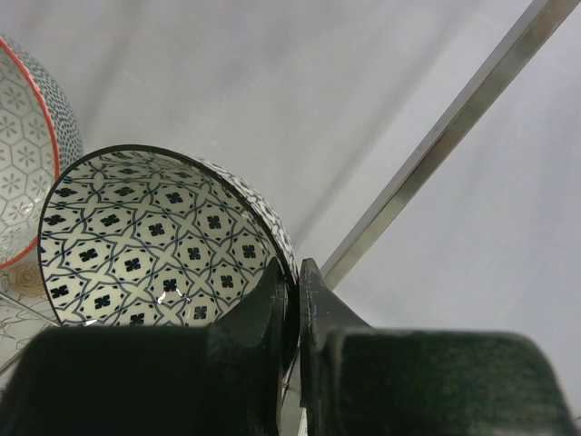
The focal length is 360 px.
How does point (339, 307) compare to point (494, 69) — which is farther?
point (494, 69)

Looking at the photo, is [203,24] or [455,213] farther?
[455,213]

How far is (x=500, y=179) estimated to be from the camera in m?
0.293

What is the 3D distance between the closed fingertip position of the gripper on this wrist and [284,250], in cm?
2.6

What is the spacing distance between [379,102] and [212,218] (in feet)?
0.589

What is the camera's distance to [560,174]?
283mm

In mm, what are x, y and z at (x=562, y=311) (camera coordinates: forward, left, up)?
(340, -260, -86)

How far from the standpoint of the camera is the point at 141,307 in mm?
172

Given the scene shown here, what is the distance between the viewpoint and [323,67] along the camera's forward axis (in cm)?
27.5

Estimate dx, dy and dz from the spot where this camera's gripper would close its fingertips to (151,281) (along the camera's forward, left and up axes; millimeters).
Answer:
(27, 70, -11)

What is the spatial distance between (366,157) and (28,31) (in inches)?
12.08

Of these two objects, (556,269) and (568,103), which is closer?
(568,103)

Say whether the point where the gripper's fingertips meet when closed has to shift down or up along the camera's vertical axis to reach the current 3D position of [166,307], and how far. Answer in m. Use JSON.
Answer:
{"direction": "down", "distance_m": 0.024}

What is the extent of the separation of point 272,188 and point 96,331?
11.86 inches

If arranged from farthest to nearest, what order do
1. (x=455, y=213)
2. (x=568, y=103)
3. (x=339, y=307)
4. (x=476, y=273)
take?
(x=476, y=273), (x=455, y=213), (x=568, y=103), (x=339, y=307)

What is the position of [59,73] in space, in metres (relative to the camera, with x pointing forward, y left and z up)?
(0.313, 0.209, 0.133)

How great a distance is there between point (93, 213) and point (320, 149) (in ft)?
0.644

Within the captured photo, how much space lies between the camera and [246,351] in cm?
4.2

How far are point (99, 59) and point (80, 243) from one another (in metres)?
0.217

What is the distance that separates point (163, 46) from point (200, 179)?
192 millimetres

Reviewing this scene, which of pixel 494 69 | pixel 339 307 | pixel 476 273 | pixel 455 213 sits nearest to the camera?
pixel 339 307

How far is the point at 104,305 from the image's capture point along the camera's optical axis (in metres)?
0.164

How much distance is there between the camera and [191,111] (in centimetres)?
31.0

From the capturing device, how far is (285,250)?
12.6 centimetres

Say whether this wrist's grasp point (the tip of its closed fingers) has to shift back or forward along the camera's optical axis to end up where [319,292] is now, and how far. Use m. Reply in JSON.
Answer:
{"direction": "back", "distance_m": 0.045}

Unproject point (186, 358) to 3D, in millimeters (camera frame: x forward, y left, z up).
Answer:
(33, 10, -13)

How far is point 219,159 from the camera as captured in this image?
0.328 meters
